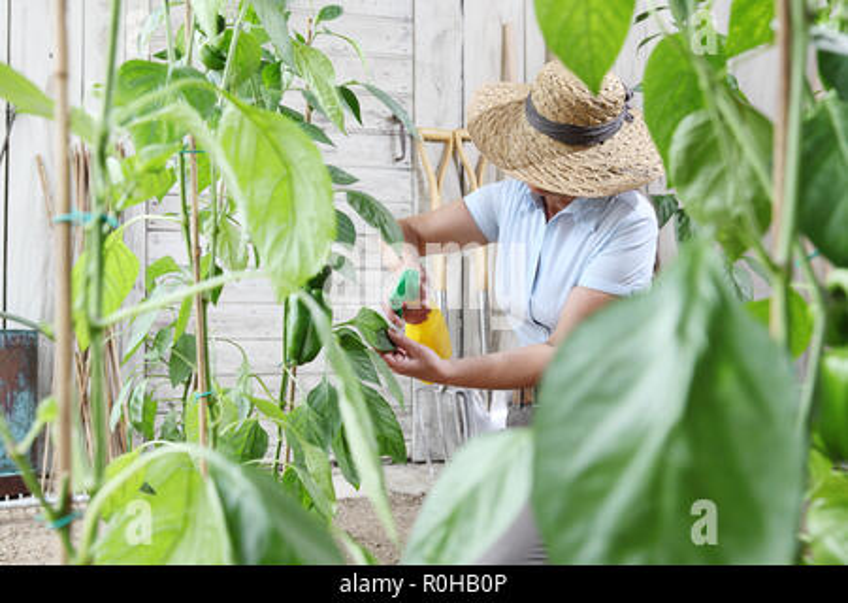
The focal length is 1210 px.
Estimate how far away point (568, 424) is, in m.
1.11
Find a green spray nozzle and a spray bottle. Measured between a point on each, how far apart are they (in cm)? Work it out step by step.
Green spray nozzle: at (406, 291), depth: about 242.8 cm
Spray bottle: at (432, 321), depth: about 260.4 cm
Gap in the image plane: about 8.3 cm
Depth gap = 260.4 - 242.8 = 17.6 cm
Straight-line distance = sqrt(gap in the image plane^2 + depth gap^2) = sqrt(8.3^2 + 17.6^2) = 19.5 cm
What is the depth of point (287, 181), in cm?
129.8
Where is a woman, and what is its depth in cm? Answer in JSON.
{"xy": [543, 236], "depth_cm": 272.8}
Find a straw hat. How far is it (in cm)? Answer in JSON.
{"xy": [564, 134], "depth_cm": 245.8}
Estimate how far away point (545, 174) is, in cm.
256.0
